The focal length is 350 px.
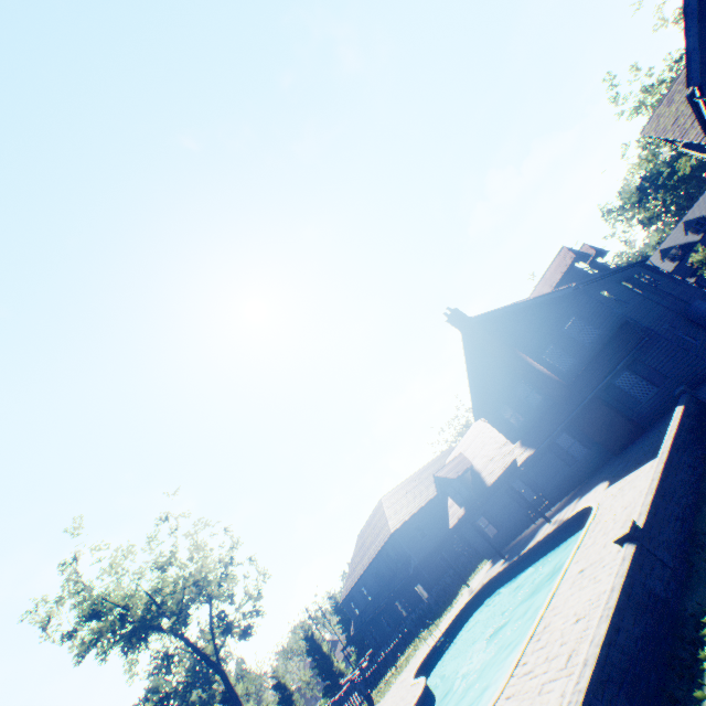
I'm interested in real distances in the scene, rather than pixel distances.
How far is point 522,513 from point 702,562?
20121 millimetres

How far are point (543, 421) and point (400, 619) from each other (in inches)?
1191

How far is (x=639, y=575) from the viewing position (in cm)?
618

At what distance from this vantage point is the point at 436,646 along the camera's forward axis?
19703mm

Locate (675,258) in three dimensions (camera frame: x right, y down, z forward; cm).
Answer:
(5581, -1632, 6106)

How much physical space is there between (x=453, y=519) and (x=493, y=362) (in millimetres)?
14299

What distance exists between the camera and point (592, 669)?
479 cm

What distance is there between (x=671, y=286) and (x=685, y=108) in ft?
40.3

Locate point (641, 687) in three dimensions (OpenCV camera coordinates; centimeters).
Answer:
(393, 456, 480)

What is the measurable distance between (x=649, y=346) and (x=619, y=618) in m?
16.1

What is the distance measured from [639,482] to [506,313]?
1171 centimetres

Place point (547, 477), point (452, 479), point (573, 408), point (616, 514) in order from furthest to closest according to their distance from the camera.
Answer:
point (452, 479)
point (547, 477)
point (573, 408)
point (616, 514)

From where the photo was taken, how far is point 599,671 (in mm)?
4820

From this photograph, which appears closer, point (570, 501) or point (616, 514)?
point (616, 514)

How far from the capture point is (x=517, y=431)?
75.7 ft

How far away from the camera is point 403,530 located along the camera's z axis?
35.8 m

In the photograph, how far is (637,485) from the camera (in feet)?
40.2

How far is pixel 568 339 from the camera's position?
64.2 feet

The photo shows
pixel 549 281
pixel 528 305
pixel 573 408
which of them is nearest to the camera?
pixel 573 408

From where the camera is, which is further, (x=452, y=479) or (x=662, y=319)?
(x=452, y=479)

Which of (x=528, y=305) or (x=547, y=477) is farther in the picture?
(x=547, y=477)

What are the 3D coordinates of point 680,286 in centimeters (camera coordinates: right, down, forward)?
(2597, -530, 2803)

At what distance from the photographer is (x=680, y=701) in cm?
452
